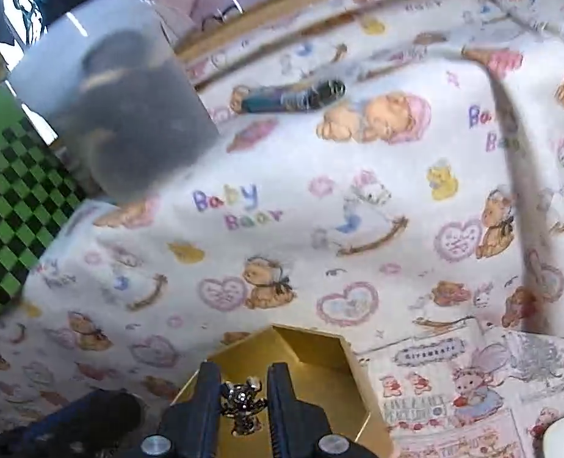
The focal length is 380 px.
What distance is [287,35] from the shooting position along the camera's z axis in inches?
9.32

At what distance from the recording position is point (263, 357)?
0.740ft

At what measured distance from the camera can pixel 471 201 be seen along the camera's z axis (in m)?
0.167

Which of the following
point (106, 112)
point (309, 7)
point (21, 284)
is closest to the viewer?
point (106, 112)

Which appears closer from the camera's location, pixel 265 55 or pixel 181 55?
pixel 265 55

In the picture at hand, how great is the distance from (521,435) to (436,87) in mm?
166

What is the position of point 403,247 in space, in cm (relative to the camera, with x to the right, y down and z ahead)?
(6.0, 0.8, 18.0)

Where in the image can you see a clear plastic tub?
(129,121)

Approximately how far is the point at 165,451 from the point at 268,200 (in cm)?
11.8

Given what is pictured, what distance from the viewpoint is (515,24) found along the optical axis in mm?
170

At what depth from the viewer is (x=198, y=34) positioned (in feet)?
0.973

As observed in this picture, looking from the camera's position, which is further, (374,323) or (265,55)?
(265,55)

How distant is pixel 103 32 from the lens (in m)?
0.148

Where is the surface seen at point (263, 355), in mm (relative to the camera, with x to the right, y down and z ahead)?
(-11, 79, 225)

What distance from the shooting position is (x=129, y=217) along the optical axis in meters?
0.180

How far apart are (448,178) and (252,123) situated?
4.06 inches

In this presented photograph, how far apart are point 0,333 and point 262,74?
284 millimetres

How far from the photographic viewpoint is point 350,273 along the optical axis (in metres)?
0.196

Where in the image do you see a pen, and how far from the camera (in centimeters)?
(289, 98), 17.7 centimeters

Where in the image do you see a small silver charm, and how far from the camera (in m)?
[243,405], 0.115 m
